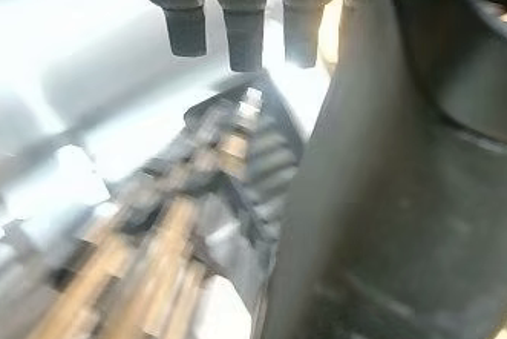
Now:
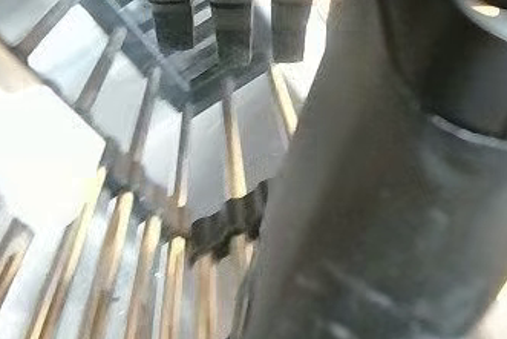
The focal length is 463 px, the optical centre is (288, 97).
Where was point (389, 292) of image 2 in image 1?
on the gripper
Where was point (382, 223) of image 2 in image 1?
on the gripper
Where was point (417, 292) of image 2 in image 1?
on the gripper
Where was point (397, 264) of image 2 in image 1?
on the gripper
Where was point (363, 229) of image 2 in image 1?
on the gripper
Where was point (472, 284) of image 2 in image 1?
on the gripper
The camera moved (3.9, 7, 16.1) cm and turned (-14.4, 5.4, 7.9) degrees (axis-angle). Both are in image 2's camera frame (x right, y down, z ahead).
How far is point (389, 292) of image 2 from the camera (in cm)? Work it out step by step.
Same point in image 1: it moves with the camera, so can't triangulate
Estimated depth ≈ 7.0 cm
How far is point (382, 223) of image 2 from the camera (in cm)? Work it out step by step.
Same point in image 1: it moves with the camera, so can't triangulate
Estimated depth ≈ 6.4 cm
